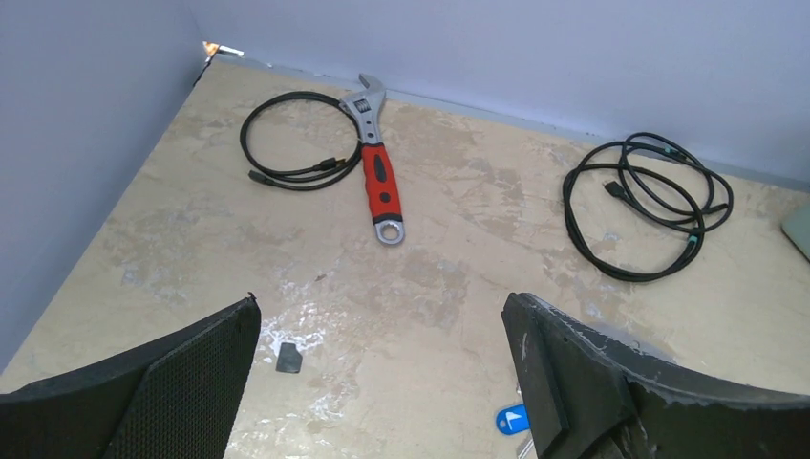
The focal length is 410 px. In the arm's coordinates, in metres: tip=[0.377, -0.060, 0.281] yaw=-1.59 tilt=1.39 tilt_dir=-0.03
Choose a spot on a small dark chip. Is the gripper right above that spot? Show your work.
Small dark chip: at (288, 359)
Spot straight below the gripper: (374, 409)
Gap right in the image ≈ -0.083 m
Gap up in the image ≈ 0.042 m
Image right, in the arm's axes = (cos(yaw), sin(yaw)) = (cos(-1.59), sin(-1.59)) = (-0.019, -1.000)
Image up, in the arm's axes = (-sin(yaw), cos(yaw)) = (1.000, -0.019)
Move = gap right × image right + gap up × image up = -0.083 × (-0.019, -1.000) + 0.042 × (1.000, -0.019) = (0.044, 0.082) m
Goal = tip + move = (0.377, -0.060) + (0.044, 0.082) = (0.421, 0.022) m
Length of the move = √(0.044² + 0.082²) = 0.093 m
Lined up (within 0.02 m)? 0.093 ≥ 0.02, so no
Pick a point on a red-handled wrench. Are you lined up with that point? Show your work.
Red-handled wrench: at (379, 176)
Spot straight below the gripper: (374, 409)
Gap right in the image ≈ -0.007 m
Gap up in the image ≈ 0.248 m
Image right, in the arm's axes = (cos(yaw), sin(yaw)) = (cos(-1.59), sin(-1.59)) = (-0.019, -1.000)
Image up, in the arm's axes = (-sin(yaw), cos(yaw)) = (1.000, -0.019)
Move = gap right × image right + gap up × image up = -0.007 × (-0.019, -1.000) + 0.248 × (1.000, -0.019) = (0.248, 0.002) m
Goal = tip + move = (0.377, -0.060) + (0.248, 0.002) = (0.625, -0.058) m
Length of the move = √(0.248² + 0.002²) = 0.248 m
Lined up (within 0.02 m)? 0.248 ≥ 0.02, so no
